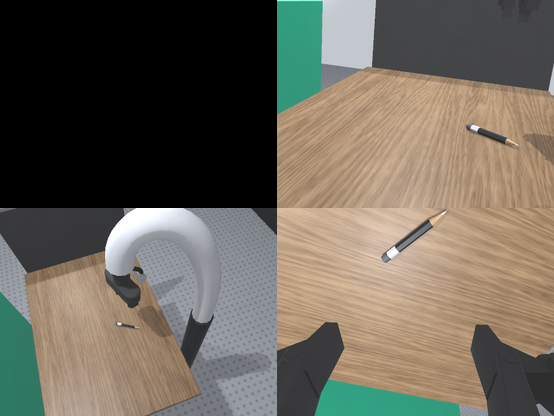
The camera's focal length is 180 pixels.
**Depth comparison between pixel (x=351, y=244) and pixel (x=393, y=324): which is farther?**
Pixel (x=393, y=324).

**Compared with pixel (x=329, y=400), is pixel (x=529, y=261) closer to the camera? Reply YES or NO.**
YES.

**quick check: pixel (x=536, y=269) or pixel (x=339, y=412) closer to cam?**
Pixel (x=536, y=269).

**The pencil at (x=411, y=238) closer than 60 cm to the lens? Reply YES or NO.**
YES.

**Range to pixel (x=381, y=240)?**
About 24.7 cm.

